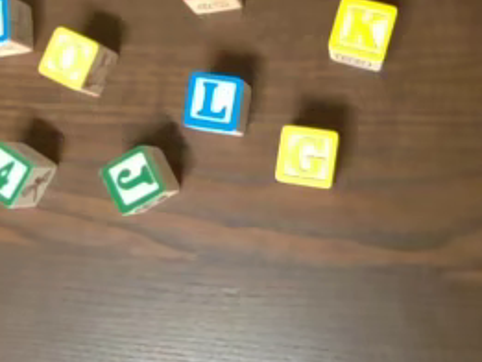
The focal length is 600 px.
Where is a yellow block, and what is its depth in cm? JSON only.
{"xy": [307, 154], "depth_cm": 31.7}
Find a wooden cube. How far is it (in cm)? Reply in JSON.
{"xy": [15, 172], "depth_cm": 34.9}
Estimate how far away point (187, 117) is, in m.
0.331
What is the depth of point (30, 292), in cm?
37.5
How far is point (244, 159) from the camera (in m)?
0.354
